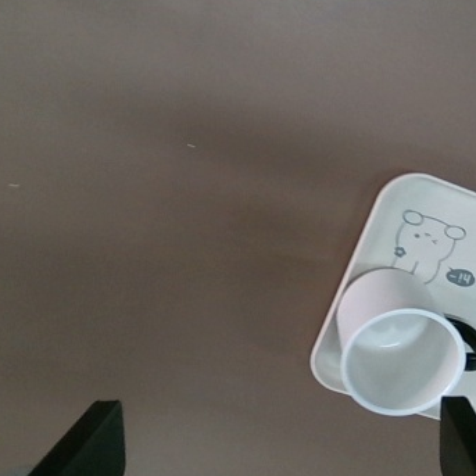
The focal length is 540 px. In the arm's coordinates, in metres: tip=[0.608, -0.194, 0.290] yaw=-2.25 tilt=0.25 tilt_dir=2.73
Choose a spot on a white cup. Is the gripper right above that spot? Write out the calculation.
White cup: at (403, 360)
Where the gripper would land: (281, 169)
Gap right in the image ≈ 0.102 m
Gap up in the image ≈ -0.174 m
Image right, in the arm's axes = (cos(yaw), sin(yaw)) = (cos(-2.25), sin(-2.25)) = (-0.628, -0.778)
Image up, in the arm's axes = (-sin(yaw), cos(yaw)) = (0.778, -0.628)
Move = gap right × image right + gap up × image up = 0.102 × (-0.628, -0.778) + (-0.174) × (0.778, -0.628) = (-0.199, 0.030) m
New position = tip + move = (0.608, -0.194) + (-0.199, 0.030) = (0.409, -0.164) m
Length of the move = √((-0.199)² + 0.030²) = 0.201 m
Lined up (within 0.02 m)? 0.201 ≥ 0.02, so no
